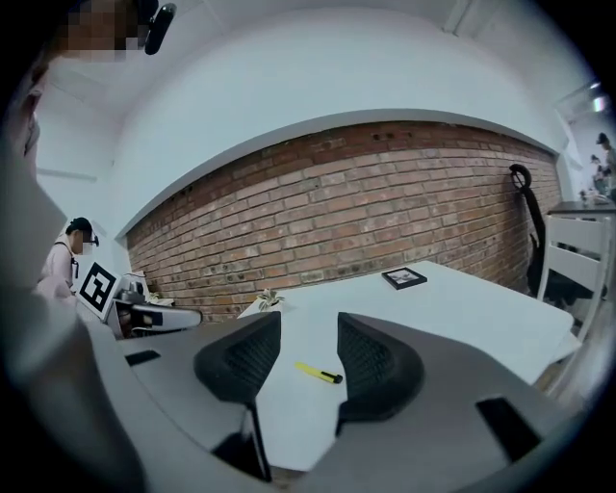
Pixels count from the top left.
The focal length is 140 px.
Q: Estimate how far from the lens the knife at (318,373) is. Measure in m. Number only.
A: 0.196
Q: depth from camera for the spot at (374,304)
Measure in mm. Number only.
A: 365
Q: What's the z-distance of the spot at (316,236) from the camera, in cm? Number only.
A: 63.7
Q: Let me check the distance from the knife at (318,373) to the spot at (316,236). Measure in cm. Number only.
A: 50.8
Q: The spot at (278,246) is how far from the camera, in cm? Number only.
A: 66.4
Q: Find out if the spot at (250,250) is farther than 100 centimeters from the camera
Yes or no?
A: No.
